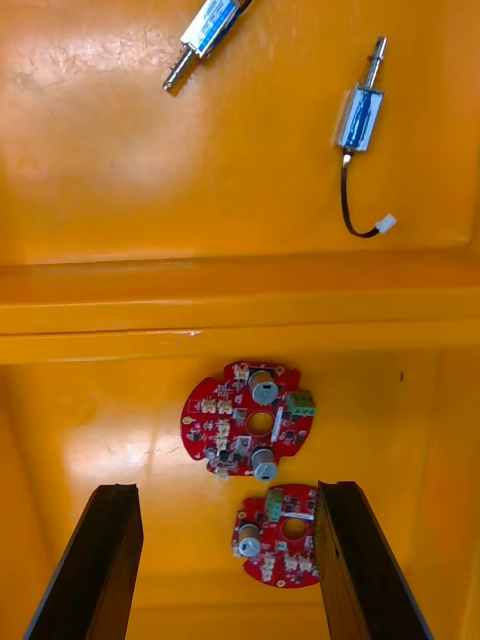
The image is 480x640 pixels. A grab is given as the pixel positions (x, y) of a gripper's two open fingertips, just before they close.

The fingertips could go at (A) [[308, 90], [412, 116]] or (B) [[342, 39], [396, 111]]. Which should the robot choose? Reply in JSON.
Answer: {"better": "A", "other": "slips"}

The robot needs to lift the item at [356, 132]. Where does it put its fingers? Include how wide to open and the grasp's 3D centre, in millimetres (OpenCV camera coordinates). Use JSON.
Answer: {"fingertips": [[324, 104], [391, 121]], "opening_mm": 38, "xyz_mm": [68, -106, 209]}

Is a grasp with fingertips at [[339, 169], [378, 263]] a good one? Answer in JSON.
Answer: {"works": false, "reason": "blocked"}

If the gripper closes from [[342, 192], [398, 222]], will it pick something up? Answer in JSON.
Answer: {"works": true}

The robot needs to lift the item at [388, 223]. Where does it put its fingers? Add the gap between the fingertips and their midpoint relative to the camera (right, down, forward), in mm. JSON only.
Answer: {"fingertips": [[308, 224], [411, 211]], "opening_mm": 56, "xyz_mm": [70, -50, 213]}

